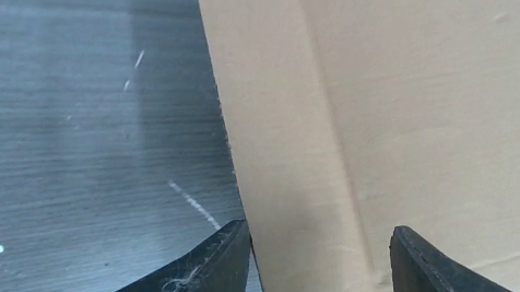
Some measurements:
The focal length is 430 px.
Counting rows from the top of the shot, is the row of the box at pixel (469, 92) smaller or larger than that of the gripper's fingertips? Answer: Smaller.
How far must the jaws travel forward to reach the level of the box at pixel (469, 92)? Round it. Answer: About 3 in.
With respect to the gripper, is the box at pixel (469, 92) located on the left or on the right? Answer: Right.
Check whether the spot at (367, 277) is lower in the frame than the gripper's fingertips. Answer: Yes.
